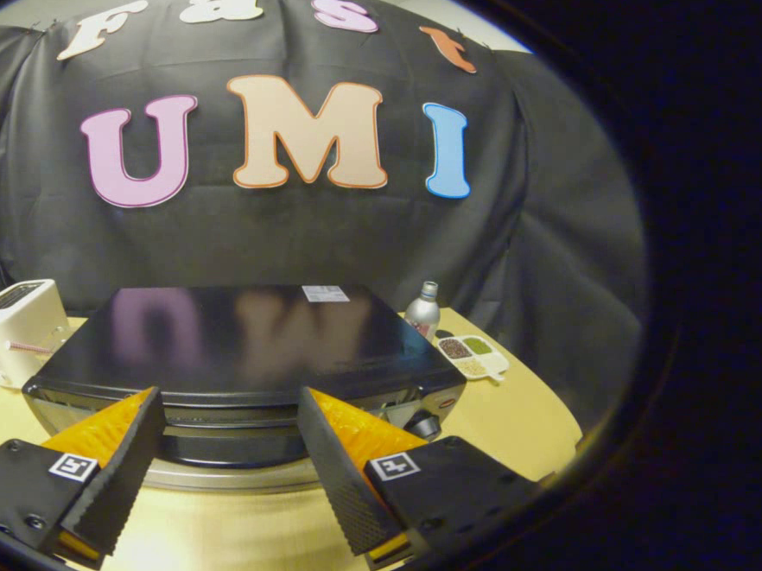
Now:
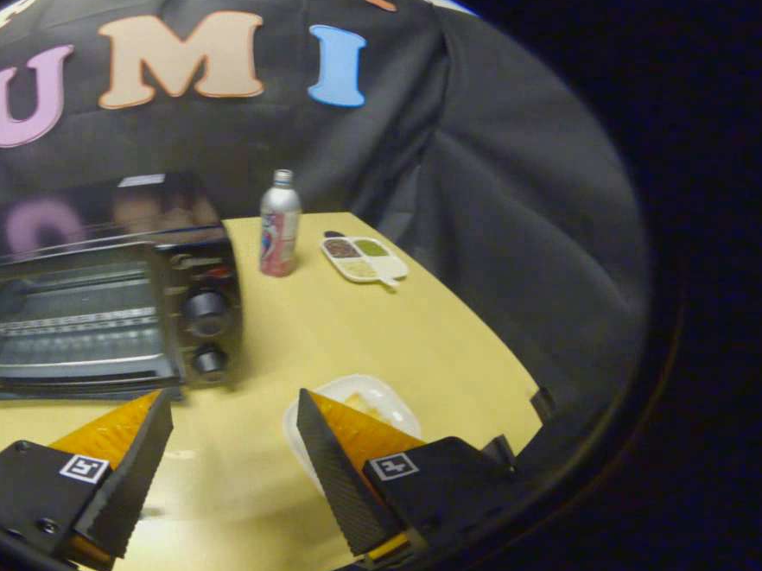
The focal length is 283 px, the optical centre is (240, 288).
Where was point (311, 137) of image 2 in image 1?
[426, 233]
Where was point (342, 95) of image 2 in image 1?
[452, 186]
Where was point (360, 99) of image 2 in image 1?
[467, 189]
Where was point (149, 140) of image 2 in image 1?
[280, 227]
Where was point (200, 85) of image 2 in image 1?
[332, 172]
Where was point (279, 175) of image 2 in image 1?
[426, 288]
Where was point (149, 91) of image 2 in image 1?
[284, 172]
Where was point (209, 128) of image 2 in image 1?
[338, 220]
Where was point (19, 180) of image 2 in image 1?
[130, 246]
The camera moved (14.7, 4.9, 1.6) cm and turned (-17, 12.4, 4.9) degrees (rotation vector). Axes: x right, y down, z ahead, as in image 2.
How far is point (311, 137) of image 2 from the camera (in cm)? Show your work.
In image 1: (426, 233)
Lens distortion: too large to triangulate
Estimated depth ≈ 60.7 cm
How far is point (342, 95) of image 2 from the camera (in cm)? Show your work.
In image 1: (452, 186)
Lens distortion: too large to triangulate
Estimated depth ≈ 52.1 cm
